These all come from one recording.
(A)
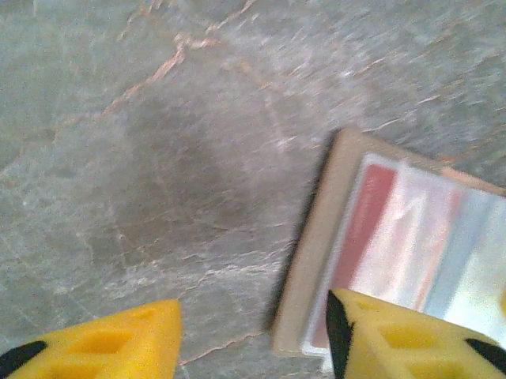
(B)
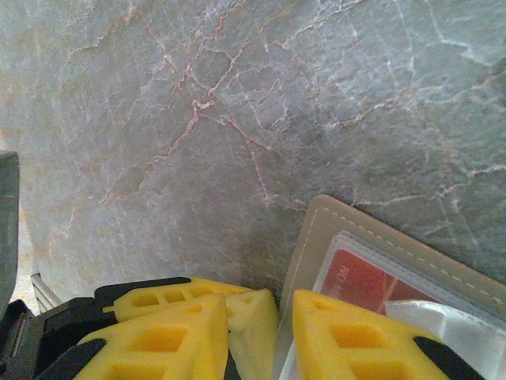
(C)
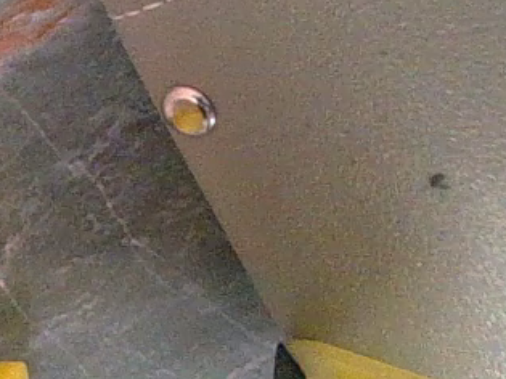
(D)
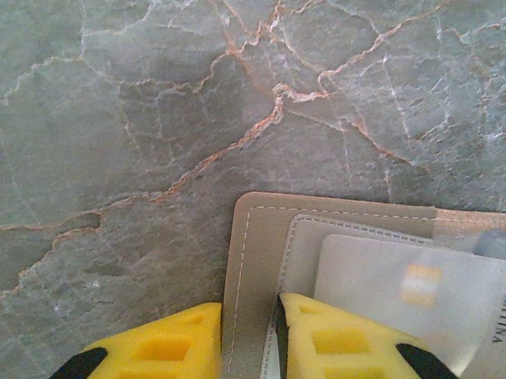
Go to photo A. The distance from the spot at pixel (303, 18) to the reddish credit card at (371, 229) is 3.8 inches.
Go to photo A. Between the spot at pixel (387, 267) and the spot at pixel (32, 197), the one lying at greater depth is the spot at pixel (387, 267).
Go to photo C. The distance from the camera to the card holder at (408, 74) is 2.9 inches.
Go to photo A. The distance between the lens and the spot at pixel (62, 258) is 4.6 inches.
